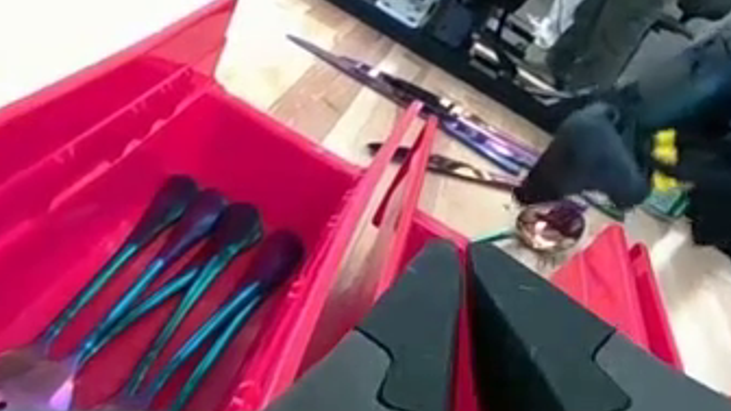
(1) Check if point [166, 157] is closer to camera than point [538, 281].
Solution: No
(2) Of point [584, 338] and point [429, 96], which has the smaller depth?
Solution: Point [584, 338]
(3) Verify: point [431, 29] has smaller depth from the camera than point [392, 320].
Solution: No
(4) Where along the depth axis is point [85, 192], counting from the camera?
Solution: 10 inches
